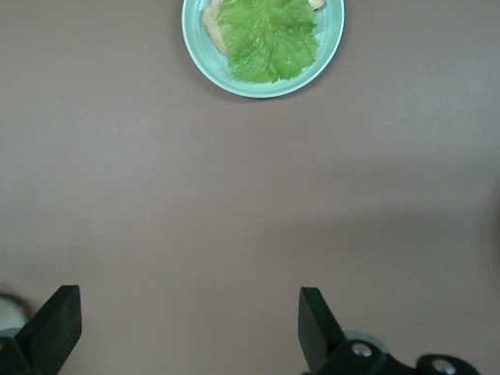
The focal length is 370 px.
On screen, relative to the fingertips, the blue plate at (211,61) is higher.
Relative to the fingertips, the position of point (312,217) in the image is higher.
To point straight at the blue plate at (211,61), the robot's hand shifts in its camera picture up.
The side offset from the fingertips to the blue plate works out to 8 mm right.
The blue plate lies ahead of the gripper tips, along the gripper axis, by 333 mm.
